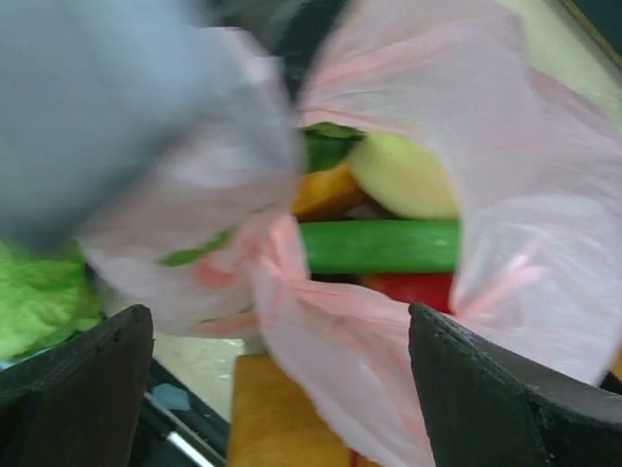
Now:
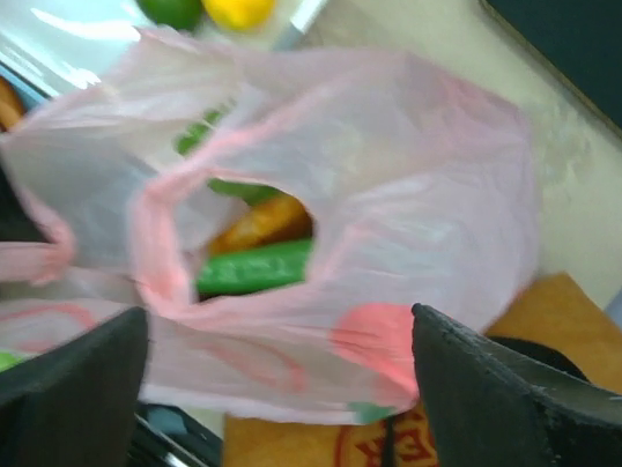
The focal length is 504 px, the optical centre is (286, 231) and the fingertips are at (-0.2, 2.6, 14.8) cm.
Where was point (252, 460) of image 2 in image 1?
[260, 450]
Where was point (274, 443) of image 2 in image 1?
[284, 434]
